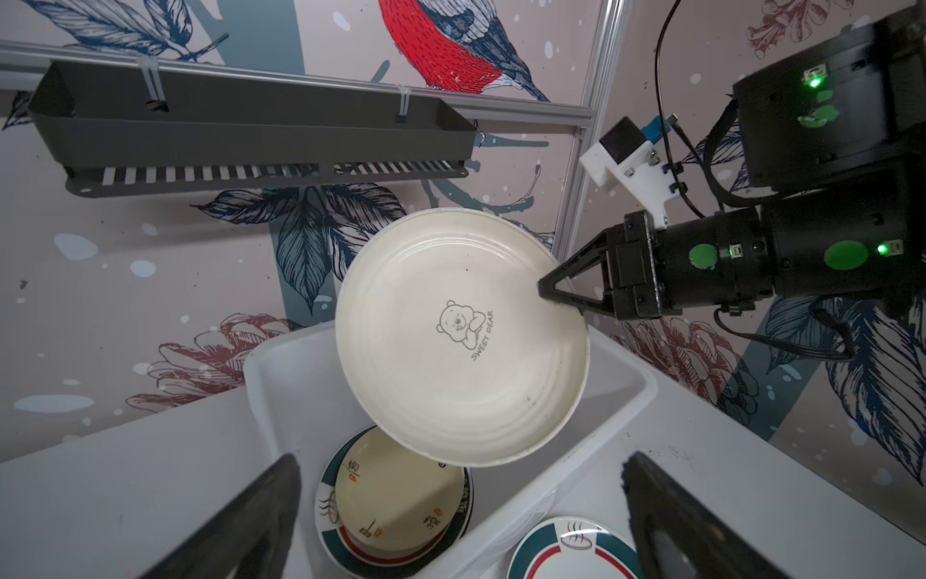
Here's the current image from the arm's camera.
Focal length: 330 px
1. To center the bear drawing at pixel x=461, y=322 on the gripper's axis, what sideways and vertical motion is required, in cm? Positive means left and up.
-0.3, -6.2
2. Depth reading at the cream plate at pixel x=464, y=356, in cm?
26.0
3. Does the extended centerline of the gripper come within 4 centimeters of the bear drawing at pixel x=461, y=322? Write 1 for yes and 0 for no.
0
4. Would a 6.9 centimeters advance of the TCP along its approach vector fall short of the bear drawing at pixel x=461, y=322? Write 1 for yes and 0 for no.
1
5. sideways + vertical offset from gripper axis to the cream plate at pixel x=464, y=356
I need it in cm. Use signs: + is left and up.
-0.6, -7.8
